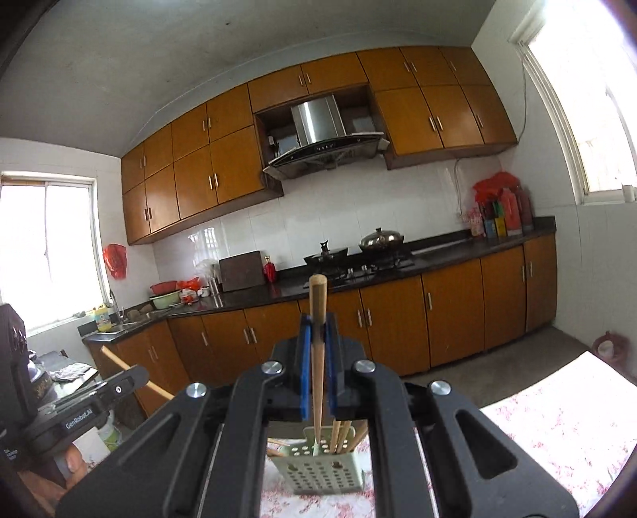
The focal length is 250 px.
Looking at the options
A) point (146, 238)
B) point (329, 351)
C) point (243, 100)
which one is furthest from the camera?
point (146, 238)

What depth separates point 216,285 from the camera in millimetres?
2076

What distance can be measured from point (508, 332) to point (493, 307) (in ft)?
0.87

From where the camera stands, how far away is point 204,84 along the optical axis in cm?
163.2

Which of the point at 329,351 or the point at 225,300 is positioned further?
the point at 225,300

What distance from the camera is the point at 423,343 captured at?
1.37m

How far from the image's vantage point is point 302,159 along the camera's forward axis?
152.1 centimetres

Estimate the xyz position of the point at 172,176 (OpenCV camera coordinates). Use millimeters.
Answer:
(-1229, -710, 1724)

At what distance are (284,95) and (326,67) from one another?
0.40 metres

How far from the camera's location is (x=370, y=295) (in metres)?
1.38

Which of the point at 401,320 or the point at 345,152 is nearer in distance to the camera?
the point at 401,320

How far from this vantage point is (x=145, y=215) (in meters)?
1.82

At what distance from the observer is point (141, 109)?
60.11 inches

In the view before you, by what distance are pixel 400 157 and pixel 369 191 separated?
1.387ft

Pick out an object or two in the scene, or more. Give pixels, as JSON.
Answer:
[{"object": "upright chopstick", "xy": [317, 295]}, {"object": "holder", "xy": [327, 472]}]

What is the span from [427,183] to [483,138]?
620 millimetres

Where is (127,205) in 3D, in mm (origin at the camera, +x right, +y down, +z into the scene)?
(-1897, -551, 1854)

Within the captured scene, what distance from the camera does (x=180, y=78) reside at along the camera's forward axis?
1.43 metres
